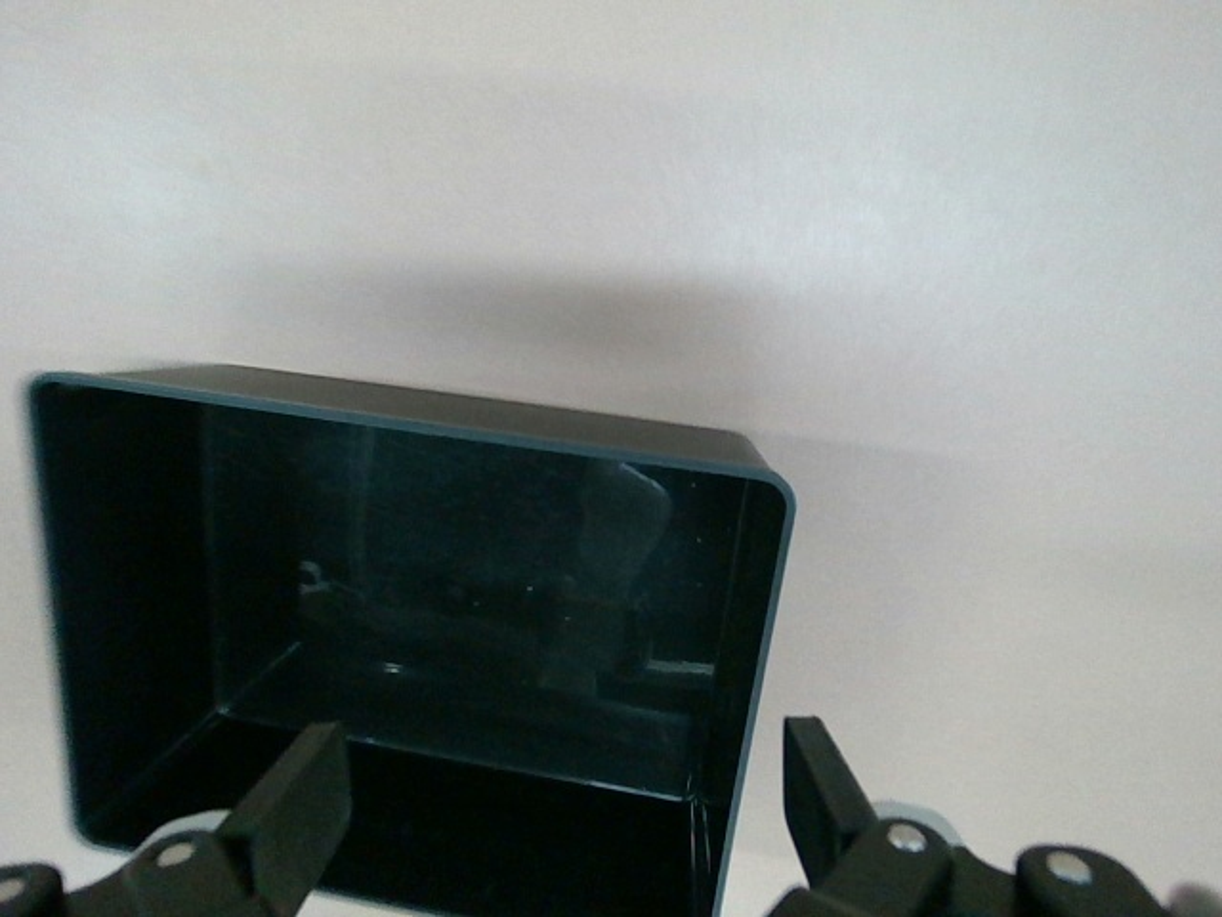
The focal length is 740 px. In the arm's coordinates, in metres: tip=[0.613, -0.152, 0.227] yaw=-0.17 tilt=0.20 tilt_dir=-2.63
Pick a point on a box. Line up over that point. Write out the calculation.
Box: at (524, 593)
Going straight down, the gripper lands at: (660, 469)
Error right in the image ≈ -0.077 m
Error up in the image ≈ -0.076 m
Image right, in the arm's axes = (cos(yaw), sin(yaw)) = (cos(-0.17), sin(-0.17)) = (0.986, -0.169)
Image up, in the arm's axes = (-sin(yaw), cos(yaw)) = (0.169, 0.986)
Move = error right · image right + error up · image up = -0.077 · (0.986, -0.169) + (-0.076) · (0.169, 0.986) = (-0.089, -0.062) m
New position = tip + move = (0.613, -0.152) + (-0.089, -0.062) = (0.524, -0.214) m
Distance to move = √((-0.089)² + (-0.062)²) = 0.108 m
Lined up to begin with (within 0.02 m)? 0.108 ≥ 0.02, so no
